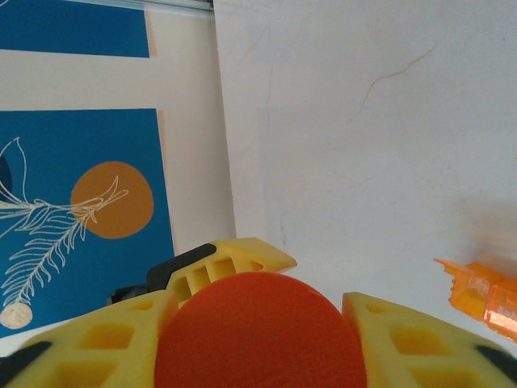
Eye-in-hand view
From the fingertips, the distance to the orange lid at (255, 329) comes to 2.2 cm.
